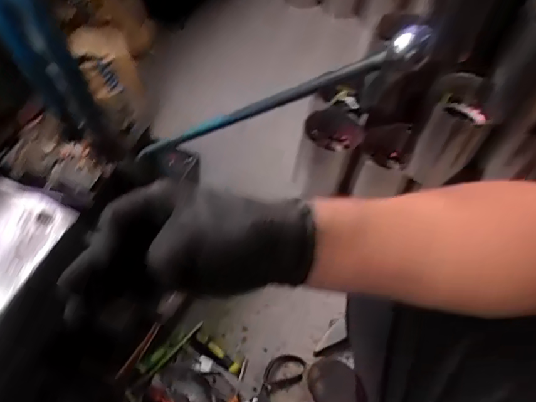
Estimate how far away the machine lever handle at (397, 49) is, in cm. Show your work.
Endpoints: (138, 157), (426, 24)
Real span ~ 31.3 cm
Apparent span = sqrt((426 - 138)**2 + (157 - 24)**2) = 317 px
Focal length ~ 500 px
Depth = focal length * real span / apparent span = 500 * 31.3 / 317 = 49.4 cm
